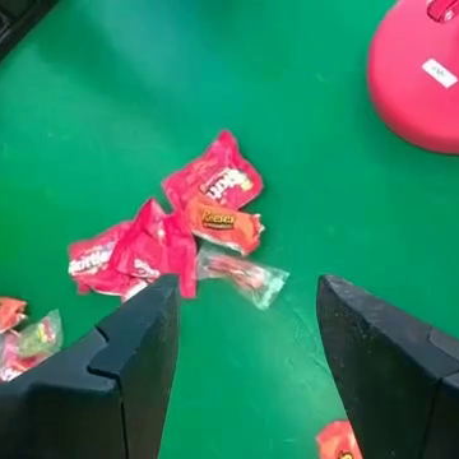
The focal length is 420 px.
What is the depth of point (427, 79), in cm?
29.5
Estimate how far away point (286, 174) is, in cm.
35.2
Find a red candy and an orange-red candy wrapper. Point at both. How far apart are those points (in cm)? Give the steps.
Red candy: at (219, 176), depth ≈ 36.3 cm
Orange-red candy wrapper: at (226, 227), depth ≈ 33.7 cm
Gap across the image ≈ 4.5 cm
Depth gap = 36.3 − 33.7 = 2.6 cm
Total distance = √(gap across the image² + depth gap²) = √(4.5² + 2.6²) = 5.2 cm
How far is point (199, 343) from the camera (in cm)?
34.3
